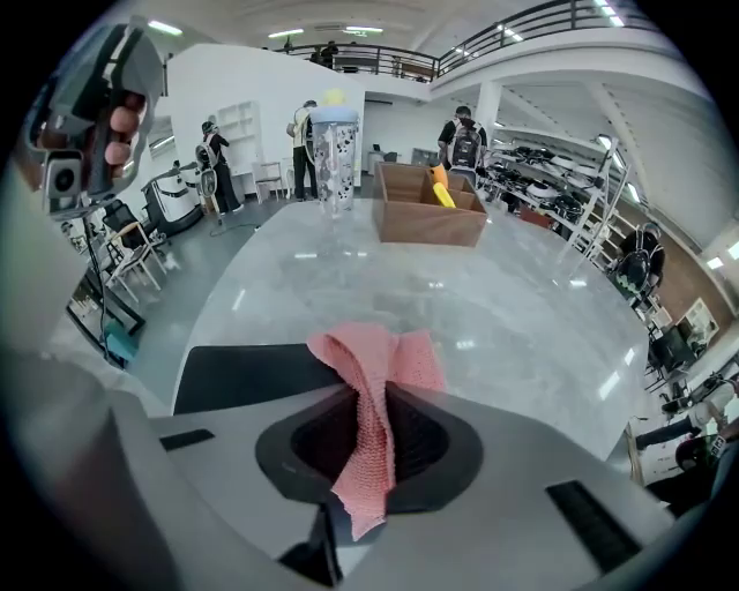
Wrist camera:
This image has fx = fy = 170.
Prompt: is the surface at (313, 206) more distant from the lens than the surface at (241, 329)
(Y/N)
Response: Y

Prompt: Which is nearer in depth, the surface at (387, 206) or the surface at (400, 191)? Use a full sentence.
Response: Of the surface at (387, 206) and the surface at (400, 191), nearest the camera position is the surface at (387, 206).

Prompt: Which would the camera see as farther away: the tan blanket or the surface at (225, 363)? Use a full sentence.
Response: I don't see a tan blanket.

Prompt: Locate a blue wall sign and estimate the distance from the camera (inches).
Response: This image doesn't seem to have a blue wall sign in it.

Prompt: Depth ordering question: the surface at (392, 154) in front of the cloth relative to the camera? (Y/N)
Response: N

